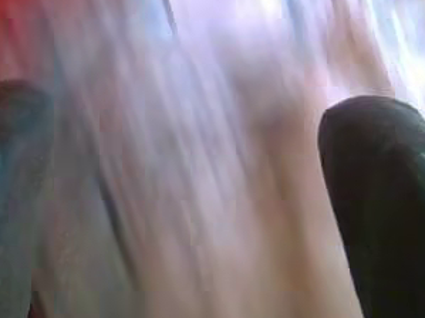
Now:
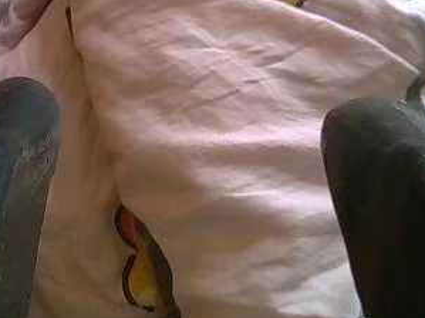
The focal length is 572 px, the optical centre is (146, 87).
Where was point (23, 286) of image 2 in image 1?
on the gripper
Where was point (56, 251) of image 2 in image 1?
out of view
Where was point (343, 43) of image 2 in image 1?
out of view
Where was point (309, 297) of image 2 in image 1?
out of view
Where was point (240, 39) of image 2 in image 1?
out of view
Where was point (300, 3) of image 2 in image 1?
out of view
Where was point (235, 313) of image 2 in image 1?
out of view
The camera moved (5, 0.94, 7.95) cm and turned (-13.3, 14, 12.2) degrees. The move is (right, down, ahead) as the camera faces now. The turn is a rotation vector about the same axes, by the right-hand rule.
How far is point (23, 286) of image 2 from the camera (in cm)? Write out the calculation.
Same point in image 1: it moves with the camera, so can't triangulate
Depth by eye ≈ 8.0 cm
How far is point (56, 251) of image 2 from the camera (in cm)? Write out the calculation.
Same point in image 1: out of view, so can't triangulate
Depth by eye ≈ 34.7 cm
